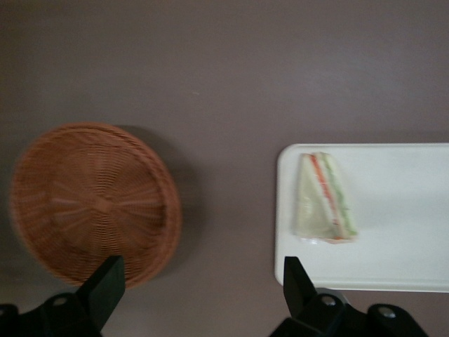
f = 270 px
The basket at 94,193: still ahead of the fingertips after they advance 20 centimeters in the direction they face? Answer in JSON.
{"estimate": true}
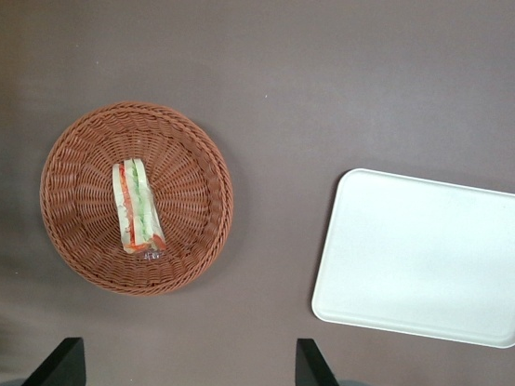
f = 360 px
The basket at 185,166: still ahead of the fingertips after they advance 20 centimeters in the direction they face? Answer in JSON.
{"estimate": true}
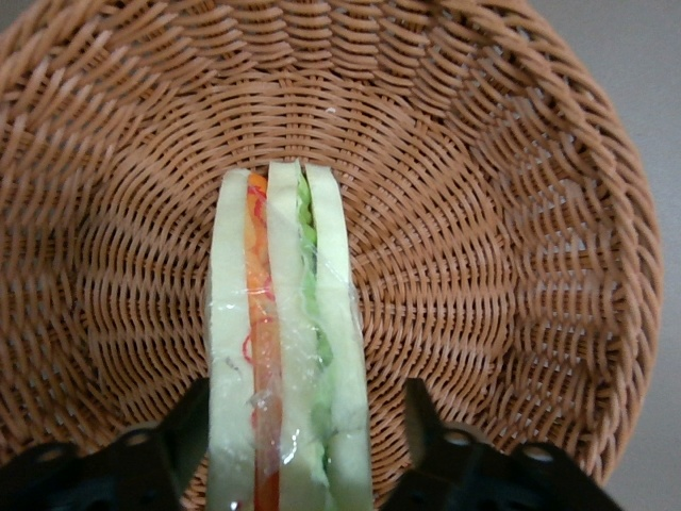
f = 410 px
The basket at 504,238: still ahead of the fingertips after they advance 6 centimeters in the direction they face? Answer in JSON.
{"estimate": false}
